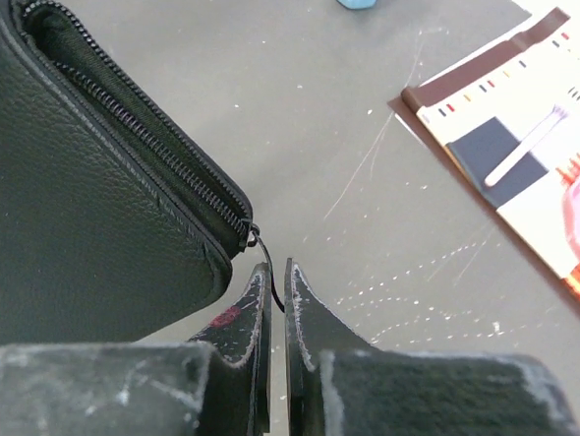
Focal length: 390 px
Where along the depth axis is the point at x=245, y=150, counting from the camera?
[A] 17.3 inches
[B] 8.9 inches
[A]
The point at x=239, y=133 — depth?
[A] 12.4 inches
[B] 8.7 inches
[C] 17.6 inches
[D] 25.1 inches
[C]
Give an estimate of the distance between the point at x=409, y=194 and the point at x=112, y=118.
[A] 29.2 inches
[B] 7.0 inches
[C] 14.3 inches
[C]
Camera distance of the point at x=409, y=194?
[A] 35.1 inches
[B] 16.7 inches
[B]
